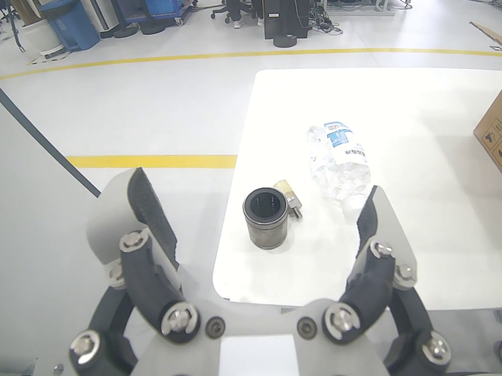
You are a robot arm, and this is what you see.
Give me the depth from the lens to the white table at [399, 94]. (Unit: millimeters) 507 millimeters
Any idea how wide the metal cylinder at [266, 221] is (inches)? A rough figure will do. 2 inches
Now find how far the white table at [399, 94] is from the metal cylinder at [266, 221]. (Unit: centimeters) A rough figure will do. 48 centimeters
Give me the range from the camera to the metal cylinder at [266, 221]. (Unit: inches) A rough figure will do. 9 inches
